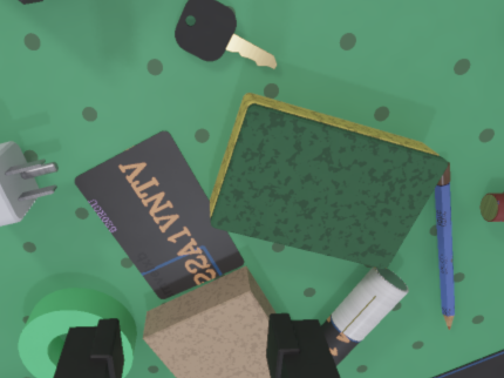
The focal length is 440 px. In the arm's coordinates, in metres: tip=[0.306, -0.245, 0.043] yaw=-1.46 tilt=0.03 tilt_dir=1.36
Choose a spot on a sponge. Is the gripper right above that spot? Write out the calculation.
Sponge: at (321, 182)
Spot straight below the gripper: (196, 191)
Gap right in the picture ≈ 0.055 m
Gap up in the picture ≈ 0.014 m
Picture right, in the arm's axes = (cos(yaw), sin(yaw)) = (cos(-1.46), sin(-1.46)) = (0.111, -0.994)
Picture up, in the arm's axes = (-sin(yaw), cos(yaw)) = (0.994, 0.111)
Move = gap right * picture right + gap up * picture up = 0.055 * (0.111, -0.994) + 0.014 * (0.994, 0.111) = (0.020, -0.053) m
New position = tip + move = (0.306, -0.245) + (0.020, -0.053) = (0.326, -0.298) m
Distance to move = sqrt(0.020^2 + (-0.053)^2) = 0.057 m
Lined up (within 0.02 m)? 0.057 >= 0.02, so no
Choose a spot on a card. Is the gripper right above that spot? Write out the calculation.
Card: at (159, 216)
Spot straight below the gripper: (196, 191)
Gap right in the picture ≈ -0.019 m
Gap up in the picture ≈ -0.014 m
Picture right, in the arm's axes = (cos(yaw), sin(yaw)) = (cos(-1.46), sin(-1.46)) = (0.111, -0.994)
Picture up, in the arm's axes = (-sin(yaw), cos(yaw)) = (0.994, 0.111)
Move = gap right * picture right + gap up * picture up = -0.019 * (0.111, -0.994) + (-0.014) * (0.994, 0.111) = (-0.016, 0.017) m
New position = tip + move = (0.306, -0.245) + (-0.016, 0.017) = (0.290, -0.228) m
Distance to move = sqrt((-0.016)^2 + 0.017^2) = 0.023 m
Lined up (within 0.02 m)? 0.023 >= 0.02, so no
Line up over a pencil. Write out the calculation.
Pencil: at (445, 245)
Spot straight below the gripper: (196, 191)
Gap right in the picture ≈ 0.128 m
Gap up in the picture ≈ -0.031 m
Picture right, in the arm's axes = (cos(yaw), sin(yaw)) = (cos(-1.46), sin(-1.46)) = (0.111, -0.994)
Picture up, in the arm's axes = (-sin(yaw), cos(yaw)) = (0.994, 0.111)
Move = gap right * picture right + gap up * picture up = 0.128 * (0.111, -0.994) + (-0.031) * (0.994, 0.111) = (-0.017, -0.131) m
New position = tip + move = (0.306, -0.245) + (-0.017, -0.131) = (0.289, -0.376) m
Distance to move = sqrt((-0.017)^2 + (-0.131)^2) = 0.132 m
Already lined up (within 0.02 m)? 0.132 >= 0.02, so no
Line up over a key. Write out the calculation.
Key: at (215, 32)
Spot straight below the gripper: (196, 191)
Gap right in the picture ≈ 0.009 m
Gap up in the picture ≈ 0.072 m
Picture right, in the arm's axes = (cos(yaw), sin(yaw)) = (cos(-1.46), sin(-1.46)) = (0.111, -0.994)
Picture up, in the arm's axes = (-sin(yaw), cos(yaw)) = (0.994, 0.111)
Move = gap right * picture right + gap up * picture up = 0.009 * (0.111, -0.994) + 0.072 * (0.994, 0.111) = (0.073, -0.001) m
New position = tip + move = (0.306, -0.245) + (0.073, -0.001) = (0.379, -0.246) m
Distance to move = sqrt(0.073^2 + (-0.001)^2) = 0.073 m
Already lined up (within 0.02 m)? 0.073 >= 0.02, so no
